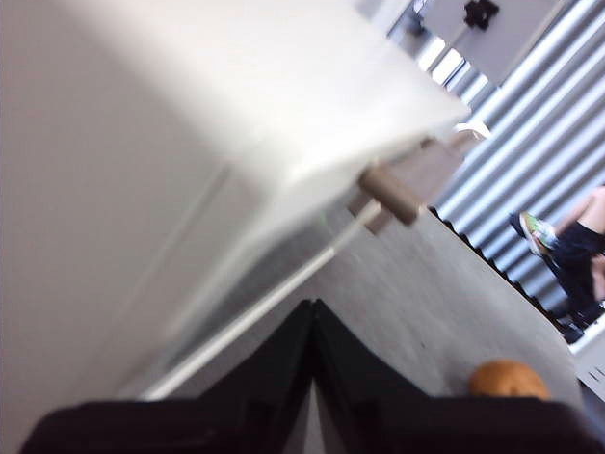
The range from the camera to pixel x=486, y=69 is 104 cm.
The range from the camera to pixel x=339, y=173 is 13 cm.
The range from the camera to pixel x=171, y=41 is 10 cm.
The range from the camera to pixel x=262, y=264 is 34 cm.
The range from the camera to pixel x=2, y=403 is 16 cm.
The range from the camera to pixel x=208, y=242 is 10 cm.
